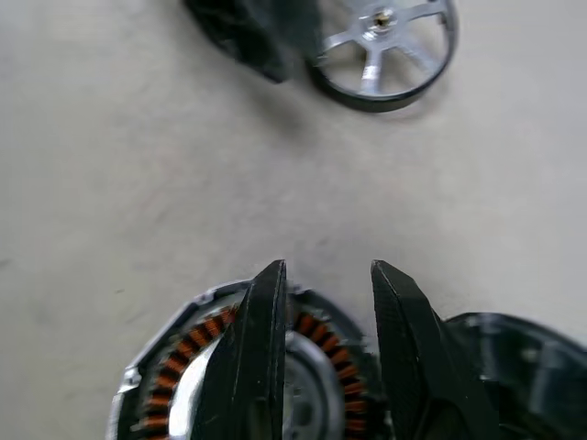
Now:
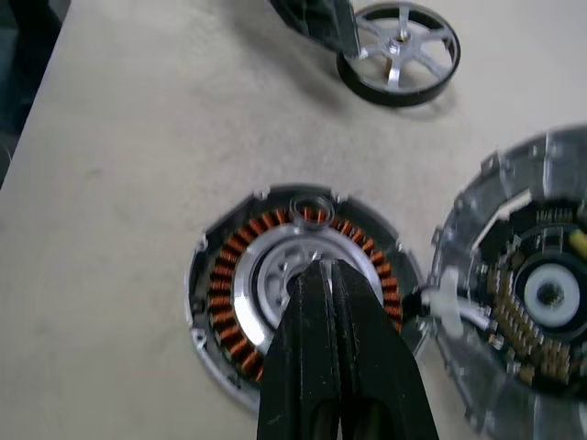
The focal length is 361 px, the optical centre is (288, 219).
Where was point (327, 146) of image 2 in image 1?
[288, 180]
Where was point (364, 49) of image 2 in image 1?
[332, 38]
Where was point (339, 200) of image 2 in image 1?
[297, 292]
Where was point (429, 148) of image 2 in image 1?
[412, 164]
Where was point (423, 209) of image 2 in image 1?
[401, 254]
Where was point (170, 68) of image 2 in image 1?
[86, 90]
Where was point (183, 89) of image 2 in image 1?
[105, 121]
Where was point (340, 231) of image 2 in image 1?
[297, 330]
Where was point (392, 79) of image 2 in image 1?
[368, 78]
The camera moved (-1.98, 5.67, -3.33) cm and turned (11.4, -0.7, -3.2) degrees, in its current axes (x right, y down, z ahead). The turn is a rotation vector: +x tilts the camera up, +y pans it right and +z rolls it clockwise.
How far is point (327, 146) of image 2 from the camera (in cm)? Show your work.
Same point in image 1: (288, 180)
Lens distortion: small
With the camera's turn undone = (288, 180) rotated by (-11.4, 0.7, 3.2) degrees = (293, 252)
Shift in y = 252 - 146 = 106 px
Pixels from centre = 252 - 219 = 33 px
Depth = (focal length * move down - pixels from centre * move ahead) / shift = (361 * 5.67 - 33 * (-3.33)) / 106 = (2046.87 - (-109.89)) / 106 = 2156.76 / 106 = 20.3 cm
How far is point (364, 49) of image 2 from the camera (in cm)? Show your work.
Same point in image 1: (332, 38)
Lens distortion: small
With the camera's turn undone = (332, 38) rotated by (-11.4, 0.7, 3.2) degrees = (341, 123)
Shift in y = 123 - 49 = 74 px
Pixels from centre = 123 - 219 = -96 px
Depth = (focal length * move down - pixels from centre * move ahead) / shift = (361 * 5.67 - (-96) * (-3.33)) / 74 = (2046.87 - 319.68) / 74 = 1727.19 / 74 = 23.3 cm
